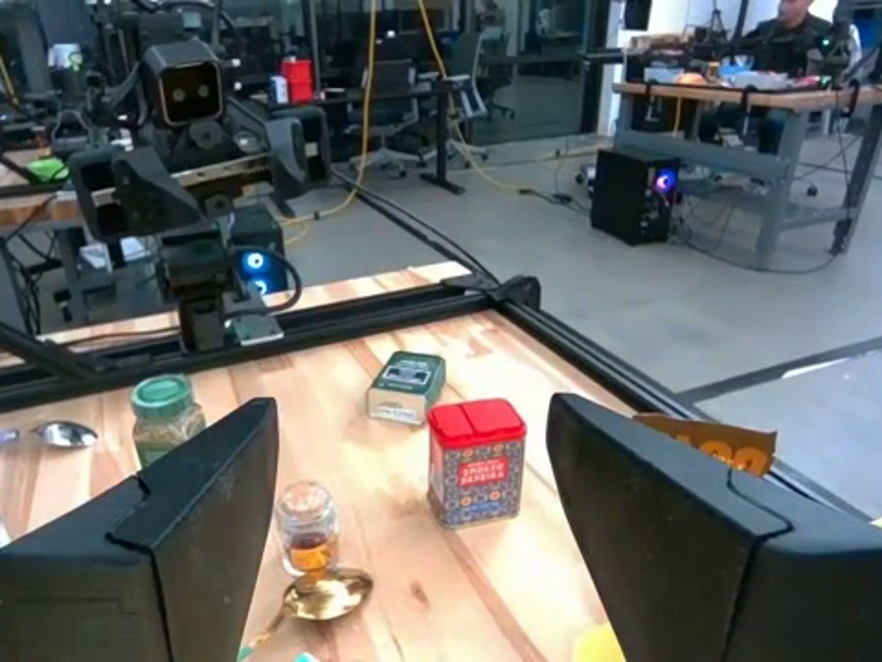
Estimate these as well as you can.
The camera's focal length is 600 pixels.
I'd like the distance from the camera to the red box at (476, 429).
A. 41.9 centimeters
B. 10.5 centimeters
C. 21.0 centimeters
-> A
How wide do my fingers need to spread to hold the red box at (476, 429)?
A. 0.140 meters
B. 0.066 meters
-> B
